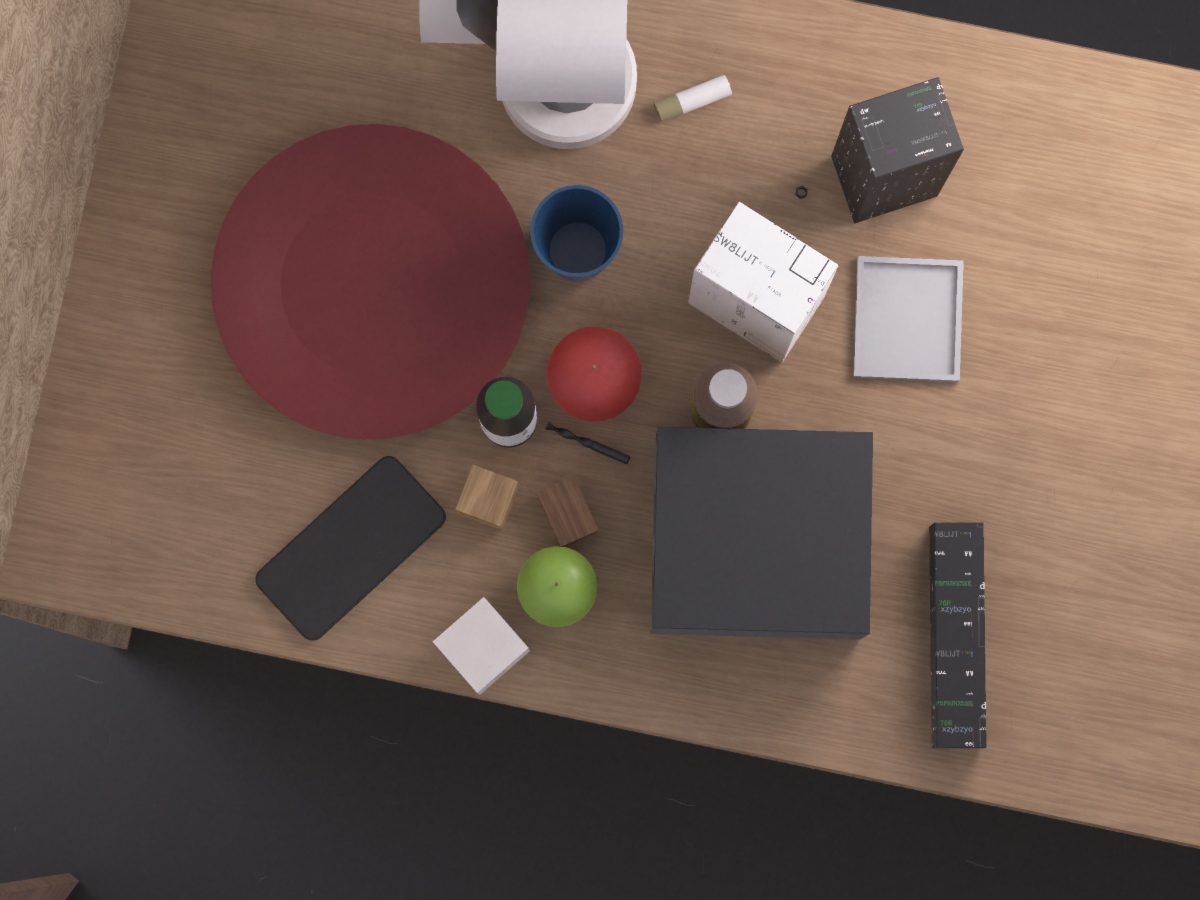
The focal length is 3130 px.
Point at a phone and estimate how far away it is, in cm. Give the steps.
Pixel: (350, 548)
Endpoints: (281, 611), (419, 484)
Size in the image = sqrt((419 - 281)^2 + (611 - 484)^2) = 188 px
Real size: about 15.7 cm
Depth = focal length * real size / size in the image = 3130 * 15.7 / 188 = 261.4 cm
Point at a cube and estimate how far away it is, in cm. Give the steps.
Pixel: (481, 646)
Endpoints: (458, 619), (504, 672)
Size in the image = sqrt((504 - 458)^2 + (672 - 619)^2) = 70 px
Real size: about 5.8 cm
Depth = focal length * real size / size in the image = 3130 * 5.8 / 70 = 259.3 cm
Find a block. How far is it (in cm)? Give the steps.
Pixel: (487, 497)
Endpoints: (478, 521), (496, 473)
Size in the image = sqrt((496 - 478)^2 + (521 - 473)^2) = 51 px
Real size: about 4.2 cm
Depth = focal length * real size / size in the image = 3130 * 4.2 / 51 = 257.8 cm
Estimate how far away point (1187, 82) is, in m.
2.67
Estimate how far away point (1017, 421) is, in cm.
264.4
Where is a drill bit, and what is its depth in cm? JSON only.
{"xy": [591, 444], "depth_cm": 263.6}
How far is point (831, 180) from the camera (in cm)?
266.6
